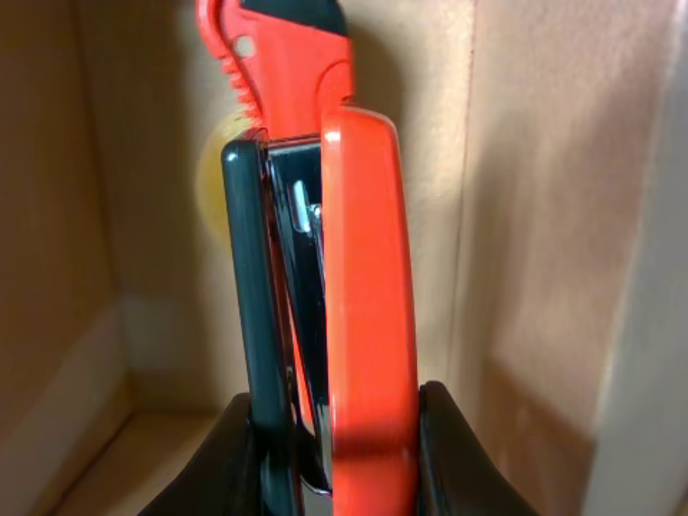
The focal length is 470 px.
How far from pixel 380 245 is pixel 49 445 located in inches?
5.30

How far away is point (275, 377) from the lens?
76 mm

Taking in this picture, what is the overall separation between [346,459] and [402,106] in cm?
11.3

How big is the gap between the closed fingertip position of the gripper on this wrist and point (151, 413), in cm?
12.6

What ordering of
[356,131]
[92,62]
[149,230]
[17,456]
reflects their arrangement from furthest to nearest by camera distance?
[149,230]
[92,62]
[17,456]
[356,131]

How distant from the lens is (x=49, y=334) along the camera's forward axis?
5.52 inches

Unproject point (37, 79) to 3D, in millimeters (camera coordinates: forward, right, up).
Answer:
(132, -89, 52)

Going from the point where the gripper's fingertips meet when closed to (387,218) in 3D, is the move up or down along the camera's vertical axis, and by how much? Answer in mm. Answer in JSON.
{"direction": "up", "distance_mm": 40}

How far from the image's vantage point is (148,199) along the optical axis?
16.5 centimetres

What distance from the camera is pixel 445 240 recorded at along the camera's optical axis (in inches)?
6.16

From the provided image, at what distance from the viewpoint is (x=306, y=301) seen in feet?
0.251

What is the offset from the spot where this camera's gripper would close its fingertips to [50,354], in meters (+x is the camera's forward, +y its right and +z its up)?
(0.046, -0.088, 0.004)

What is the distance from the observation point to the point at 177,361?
0.185 meters

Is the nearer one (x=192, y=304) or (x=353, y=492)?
(x=353, y=492)

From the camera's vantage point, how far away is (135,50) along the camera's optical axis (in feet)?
0.488

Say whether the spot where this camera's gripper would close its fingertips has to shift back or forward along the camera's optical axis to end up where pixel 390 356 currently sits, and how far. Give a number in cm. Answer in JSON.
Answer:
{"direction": "back", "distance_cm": 2.3}

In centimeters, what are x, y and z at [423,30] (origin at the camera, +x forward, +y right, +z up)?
(14.3, 2.4, 7.0)

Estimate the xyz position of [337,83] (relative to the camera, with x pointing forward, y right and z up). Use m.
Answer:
(0.103, -0.002, 0.039)

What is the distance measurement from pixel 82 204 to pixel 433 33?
127mm

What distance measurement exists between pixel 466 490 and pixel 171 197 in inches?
5.51

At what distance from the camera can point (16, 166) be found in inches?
4.95

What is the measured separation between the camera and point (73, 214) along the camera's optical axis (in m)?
0.150

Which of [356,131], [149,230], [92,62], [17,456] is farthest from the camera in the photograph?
[149,230]

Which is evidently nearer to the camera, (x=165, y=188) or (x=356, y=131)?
(x=356, y=131)

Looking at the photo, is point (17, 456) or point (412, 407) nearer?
point (412, 407)
